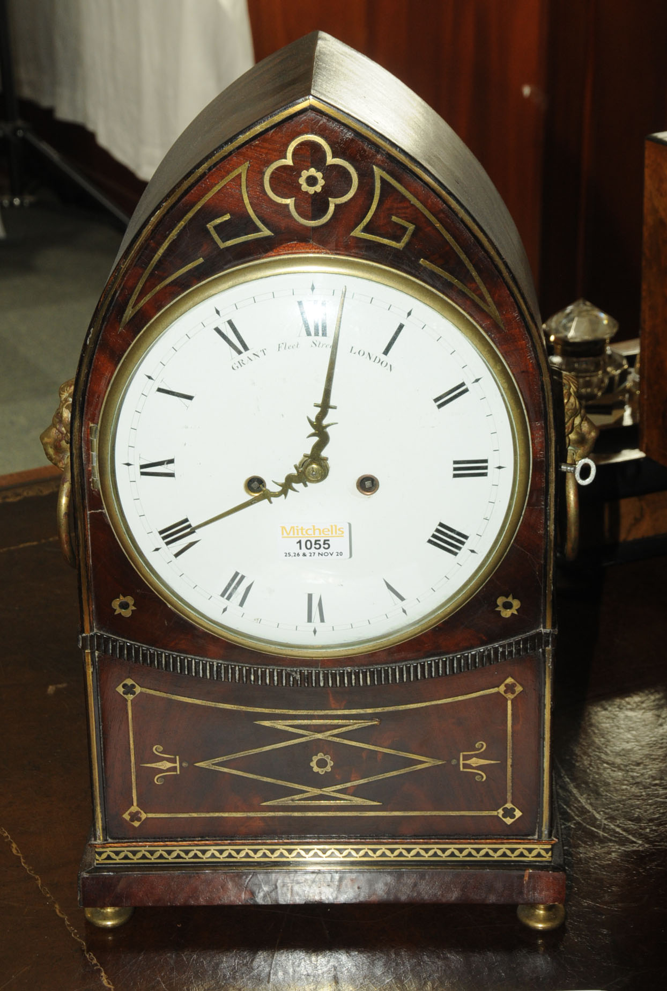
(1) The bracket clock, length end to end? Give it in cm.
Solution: 44.5
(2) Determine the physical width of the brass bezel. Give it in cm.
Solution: 21.4
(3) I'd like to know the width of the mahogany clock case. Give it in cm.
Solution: 24.7
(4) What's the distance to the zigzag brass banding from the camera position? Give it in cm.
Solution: 108.1
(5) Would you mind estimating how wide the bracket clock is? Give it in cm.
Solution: 24.2
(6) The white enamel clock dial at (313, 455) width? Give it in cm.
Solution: 21.5
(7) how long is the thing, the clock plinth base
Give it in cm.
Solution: 26.3
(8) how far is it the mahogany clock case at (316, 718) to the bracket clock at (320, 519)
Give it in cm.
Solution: 11.4
